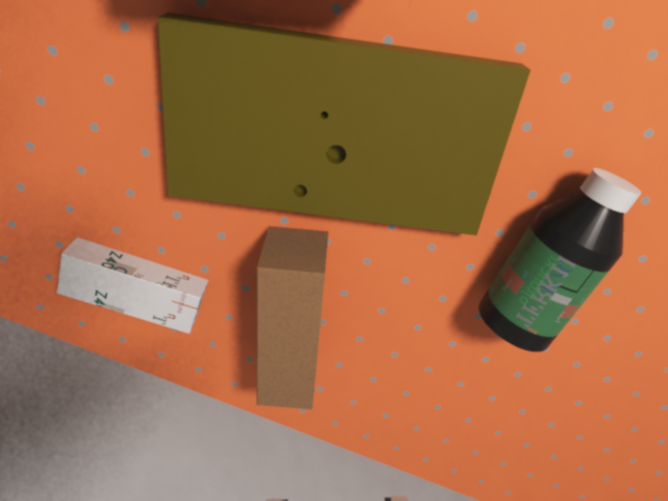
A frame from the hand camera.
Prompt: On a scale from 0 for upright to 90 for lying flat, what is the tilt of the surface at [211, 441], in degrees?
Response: About 0°

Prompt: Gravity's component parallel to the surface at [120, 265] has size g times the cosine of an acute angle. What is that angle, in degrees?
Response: About 0°

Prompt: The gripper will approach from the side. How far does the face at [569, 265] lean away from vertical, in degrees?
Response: About 69°

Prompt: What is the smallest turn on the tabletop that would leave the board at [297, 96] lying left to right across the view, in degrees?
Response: About 7°

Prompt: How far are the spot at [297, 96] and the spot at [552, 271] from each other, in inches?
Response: About 7.4 inches

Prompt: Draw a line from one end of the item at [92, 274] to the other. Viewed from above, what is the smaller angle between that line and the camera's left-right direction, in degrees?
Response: About 22°

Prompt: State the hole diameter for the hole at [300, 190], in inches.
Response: About 0.3 inches

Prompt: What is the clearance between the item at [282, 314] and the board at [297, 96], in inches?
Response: About 0.8 inches

